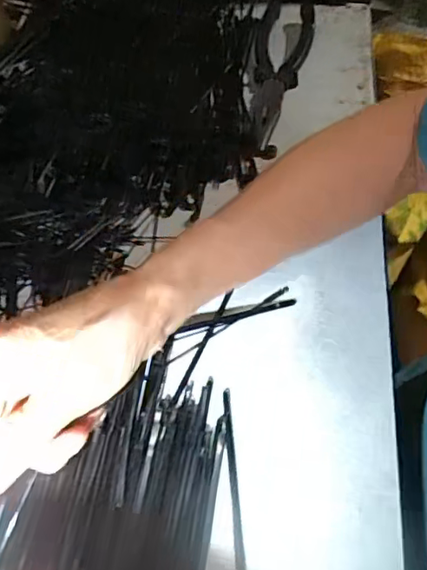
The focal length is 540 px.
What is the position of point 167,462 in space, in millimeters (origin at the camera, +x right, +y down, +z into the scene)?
(-24, 96, 327)

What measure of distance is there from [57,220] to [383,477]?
10.80 inches

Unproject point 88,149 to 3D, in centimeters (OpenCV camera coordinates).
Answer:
(-9.4, -10.4, 40.6)

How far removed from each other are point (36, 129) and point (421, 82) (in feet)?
1.23

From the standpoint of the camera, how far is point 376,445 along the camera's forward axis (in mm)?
318

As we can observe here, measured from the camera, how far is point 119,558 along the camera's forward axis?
306mm

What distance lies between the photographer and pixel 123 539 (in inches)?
12.22

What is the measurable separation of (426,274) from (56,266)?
65.0cm

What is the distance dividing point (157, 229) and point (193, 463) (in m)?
0.16

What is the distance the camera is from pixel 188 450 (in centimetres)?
33.0

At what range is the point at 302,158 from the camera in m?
0.32

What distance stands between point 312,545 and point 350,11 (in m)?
0.45

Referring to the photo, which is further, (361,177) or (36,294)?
(36,294)

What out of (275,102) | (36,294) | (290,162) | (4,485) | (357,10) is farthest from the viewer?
(357,10)

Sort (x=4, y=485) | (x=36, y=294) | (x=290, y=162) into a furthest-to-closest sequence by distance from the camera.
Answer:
(x=36, y=294) > (x=290, y=162) > (x=4, y=485)

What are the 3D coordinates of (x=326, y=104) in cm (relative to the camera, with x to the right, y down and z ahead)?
(9.9, -15.8, 44.3)

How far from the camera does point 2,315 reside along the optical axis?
382 millimetres

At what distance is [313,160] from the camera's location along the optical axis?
0.32m

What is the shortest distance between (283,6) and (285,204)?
11.83 inches

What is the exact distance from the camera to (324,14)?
0.49 meters

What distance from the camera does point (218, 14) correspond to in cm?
48.8

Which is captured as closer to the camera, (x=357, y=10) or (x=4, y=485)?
(x=4, y=485)
